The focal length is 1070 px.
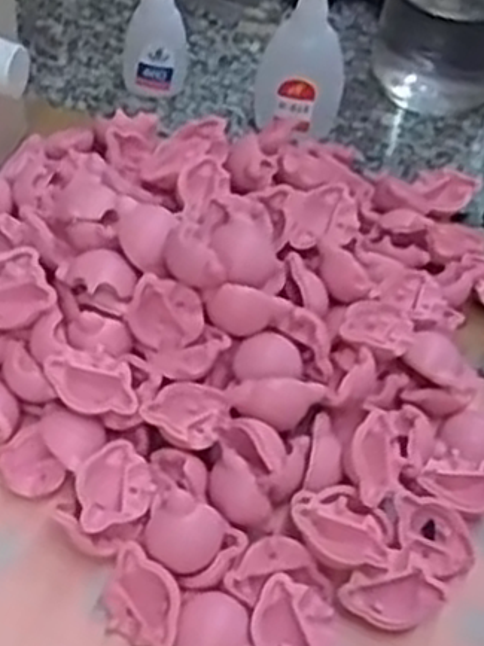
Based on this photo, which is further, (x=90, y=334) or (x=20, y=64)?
(x=20, y=64)

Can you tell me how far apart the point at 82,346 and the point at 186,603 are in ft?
0.349

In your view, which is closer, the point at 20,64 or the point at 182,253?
the point at 182,253

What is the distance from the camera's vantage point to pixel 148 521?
0.387 meters

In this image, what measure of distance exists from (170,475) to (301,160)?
17.8cm

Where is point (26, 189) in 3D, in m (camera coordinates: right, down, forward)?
(-0.098, -0.061, 0.484)

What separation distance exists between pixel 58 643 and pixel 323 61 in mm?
322

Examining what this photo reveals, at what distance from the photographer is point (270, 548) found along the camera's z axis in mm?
384

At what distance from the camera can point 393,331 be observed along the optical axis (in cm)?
43.8

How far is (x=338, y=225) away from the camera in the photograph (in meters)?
0.471

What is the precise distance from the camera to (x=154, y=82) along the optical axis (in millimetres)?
578

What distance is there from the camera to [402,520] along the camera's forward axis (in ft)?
1.306

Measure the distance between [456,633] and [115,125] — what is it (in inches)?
11.07

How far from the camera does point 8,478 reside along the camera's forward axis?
406mm

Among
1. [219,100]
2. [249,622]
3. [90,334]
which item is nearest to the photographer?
[249,622]

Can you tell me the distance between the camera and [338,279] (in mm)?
449

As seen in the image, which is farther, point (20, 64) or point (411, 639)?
point (20, 64)

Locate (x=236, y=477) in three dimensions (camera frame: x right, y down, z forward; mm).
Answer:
(-2, 56, 385)

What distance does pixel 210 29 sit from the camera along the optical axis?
2.077 ft

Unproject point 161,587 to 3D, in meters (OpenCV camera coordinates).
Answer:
(-0.028, 0.093, 0.371)

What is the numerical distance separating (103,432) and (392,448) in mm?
111

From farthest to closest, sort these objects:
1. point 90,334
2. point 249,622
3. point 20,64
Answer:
point 20,64
point 90,334
point 249,622
